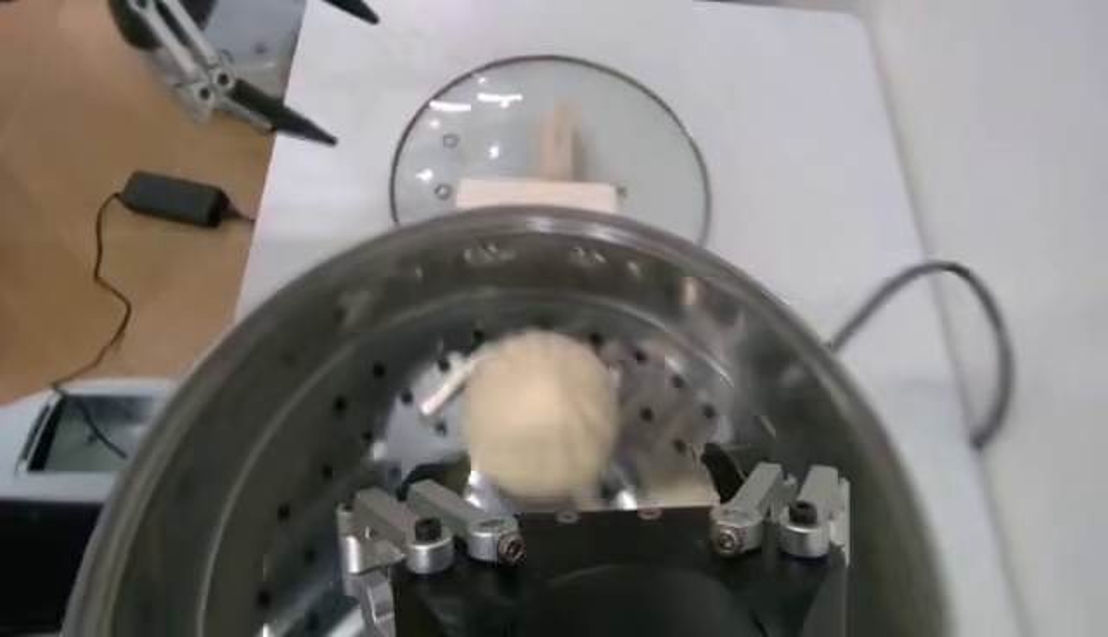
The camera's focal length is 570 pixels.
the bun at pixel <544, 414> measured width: 7 centimetres
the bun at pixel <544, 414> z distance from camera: 24 centimetres
